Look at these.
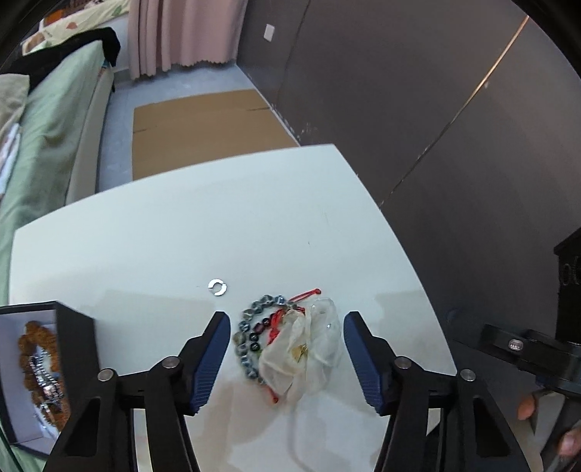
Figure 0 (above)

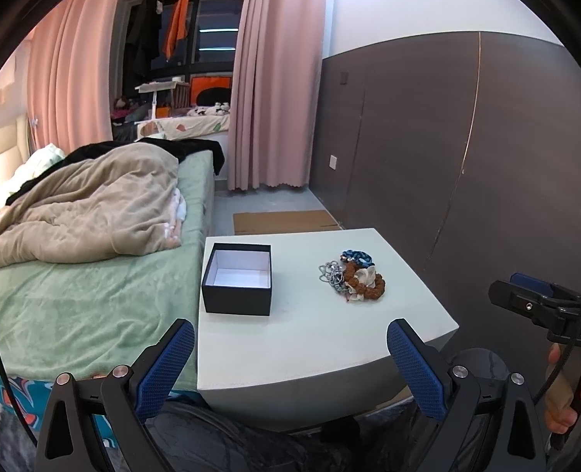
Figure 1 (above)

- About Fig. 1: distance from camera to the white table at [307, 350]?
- around 12.5 in
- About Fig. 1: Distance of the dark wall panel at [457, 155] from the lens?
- around 25.7 in
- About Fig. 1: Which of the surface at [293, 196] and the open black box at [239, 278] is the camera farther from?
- the surface at [293, 196]
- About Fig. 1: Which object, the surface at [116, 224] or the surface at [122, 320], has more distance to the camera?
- the surface at [116, 224]
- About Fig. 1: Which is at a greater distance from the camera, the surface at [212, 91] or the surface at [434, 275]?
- the surface at [212, 91]
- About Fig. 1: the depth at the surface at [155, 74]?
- around 77.5 in
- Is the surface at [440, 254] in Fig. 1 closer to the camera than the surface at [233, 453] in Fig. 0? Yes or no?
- no
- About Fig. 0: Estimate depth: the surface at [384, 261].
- around 9.4 in
